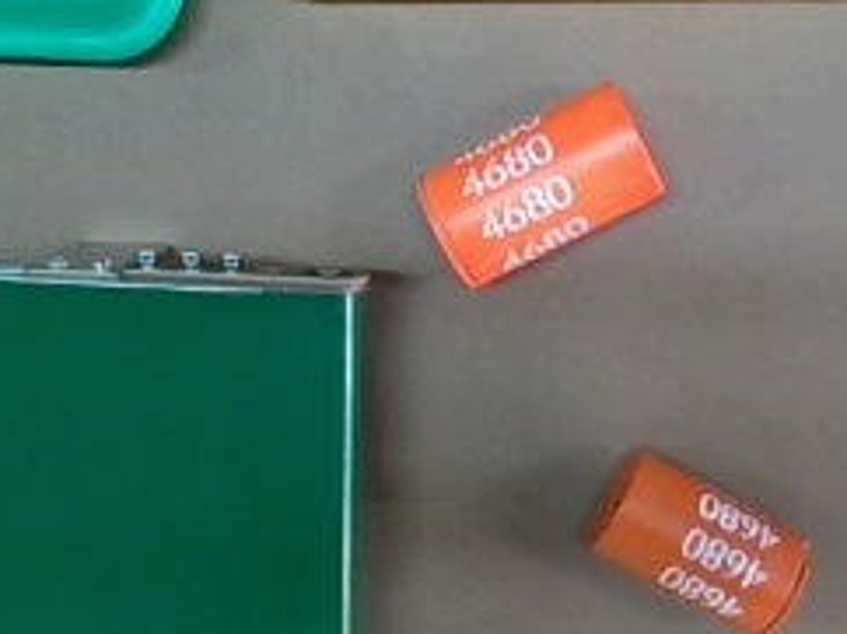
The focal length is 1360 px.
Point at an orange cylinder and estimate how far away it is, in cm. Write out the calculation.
Location: (572, 169)
Edge pixels: (439, 236), (643, 135)
Span in the image = √((643 - 439)² + (236 - 135)²) = 228 px
Actual span ≈ 8.1 cm
Distance = focal length × actual span / span in the image = 1360 × 8.1 / 228 = 48.3 cm
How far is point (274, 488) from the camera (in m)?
0.482
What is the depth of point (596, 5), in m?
0.500
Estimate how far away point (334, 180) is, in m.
0.518
